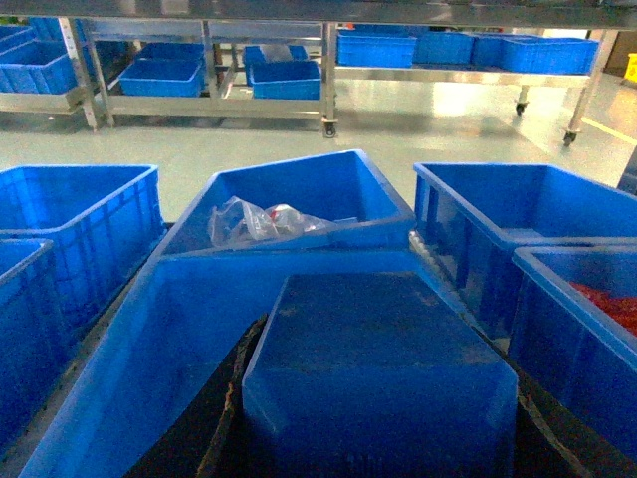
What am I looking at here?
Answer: This is a close view from a gripper camera of several open blue bins on the near side, one holding clear plastic-wrapped items and another something red, with more blue bins on metal shelving across a pale floor.
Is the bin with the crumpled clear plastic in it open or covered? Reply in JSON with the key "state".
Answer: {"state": "open"}
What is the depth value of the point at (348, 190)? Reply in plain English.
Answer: 94.0cm, roughly.
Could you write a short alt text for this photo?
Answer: A gripper's view over rows of blue bins, with metal racks holding more bins in the background.
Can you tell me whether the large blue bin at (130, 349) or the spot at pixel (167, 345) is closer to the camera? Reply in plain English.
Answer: Going with the large blue bin at (130, 349).
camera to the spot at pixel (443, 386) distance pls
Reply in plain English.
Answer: The camera is 6.7cm from the spot at pixel (443, 386).
